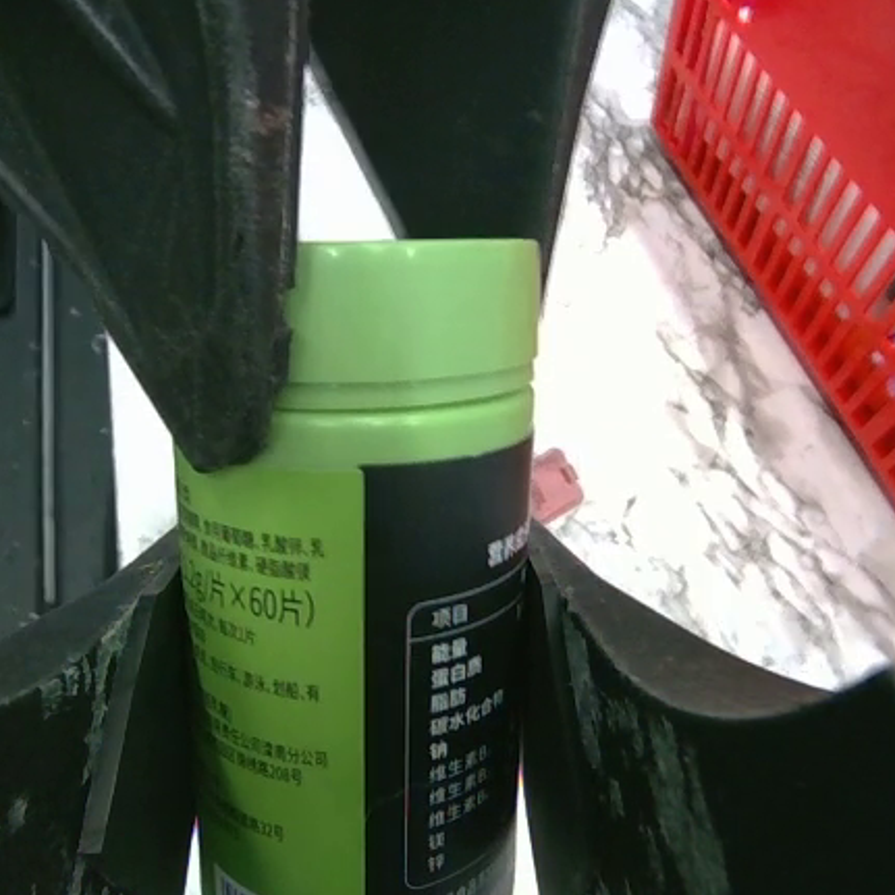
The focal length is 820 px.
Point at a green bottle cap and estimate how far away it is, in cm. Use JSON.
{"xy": [401, 322], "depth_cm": 8.8}
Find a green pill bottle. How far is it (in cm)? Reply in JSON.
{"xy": [356, 557], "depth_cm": 9.2}
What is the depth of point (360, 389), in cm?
8.8
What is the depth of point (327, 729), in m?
0.10
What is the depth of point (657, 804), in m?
0.06
